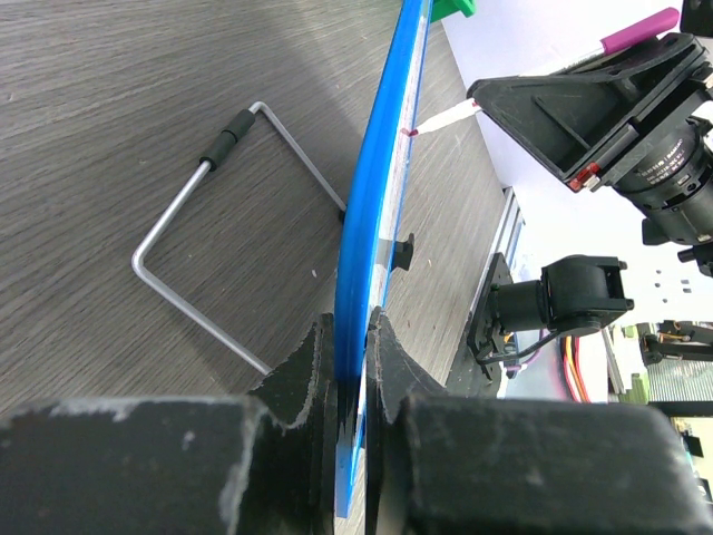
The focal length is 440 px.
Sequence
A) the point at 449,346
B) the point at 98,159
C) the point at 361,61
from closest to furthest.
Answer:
the point at 98,159
the point at 361,61
the point at 449,346

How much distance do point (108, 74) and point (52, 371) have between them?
136 millimetres

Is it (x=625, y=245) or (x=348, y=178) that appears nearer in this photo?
(x=348, y=178)

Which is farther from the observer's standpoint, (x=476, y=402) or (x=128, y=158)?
(x=128, y=158)

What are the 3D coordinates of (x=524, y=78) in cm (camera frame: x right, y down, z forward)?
(10.2, -11.7, 26.6)

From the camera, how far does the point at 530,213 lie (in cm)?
79.6

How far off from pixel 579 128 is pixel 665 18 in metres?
0.074

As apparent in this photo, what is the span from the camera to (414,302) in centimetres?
40.9

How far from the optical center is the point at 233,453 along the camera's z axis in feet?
0.105

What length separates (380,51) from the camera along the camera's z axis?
1.480ft

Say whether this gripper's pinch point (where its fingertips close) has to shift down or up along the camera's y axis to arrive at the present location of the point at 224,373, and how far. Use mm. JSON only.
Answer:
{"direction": "down", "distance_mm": 35}

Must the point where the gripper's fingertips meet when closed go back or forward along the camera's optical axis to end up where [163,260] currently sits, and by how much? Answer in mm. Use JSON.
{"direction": "forward", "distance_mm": 59}

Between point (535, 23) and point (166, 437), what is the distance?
74.3 centimetres

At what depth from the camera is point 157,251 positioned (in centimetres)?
20.7

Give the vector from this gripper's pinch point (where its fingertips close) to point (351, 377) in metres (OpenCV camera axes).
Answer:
(0.002, 0.008, -0.042)

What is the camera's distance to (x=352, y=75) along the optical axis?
39.5cm

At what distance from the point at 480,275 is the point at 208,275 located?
0.418 meters

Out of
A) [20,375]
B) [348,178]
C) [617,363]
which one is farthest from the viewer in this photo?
[617,363]

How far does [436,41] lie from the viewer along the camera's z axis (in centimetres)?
60.5

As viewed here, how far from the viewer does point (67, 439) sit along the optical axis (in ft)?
0.106

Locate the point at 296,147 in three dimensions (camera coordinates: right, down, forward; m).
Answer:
(-0.042, -0.085, 0.303)

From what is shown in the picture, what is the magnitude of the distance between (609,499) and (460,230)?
526 mm

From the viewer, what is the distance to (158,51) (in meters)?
0.228

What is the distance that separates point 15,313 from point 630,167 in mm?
328

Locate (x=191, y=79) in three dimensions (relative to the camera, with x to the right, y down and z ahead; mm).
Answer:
(-93, -106, 242)

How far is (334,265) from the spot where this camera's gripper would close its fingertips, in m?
0.169
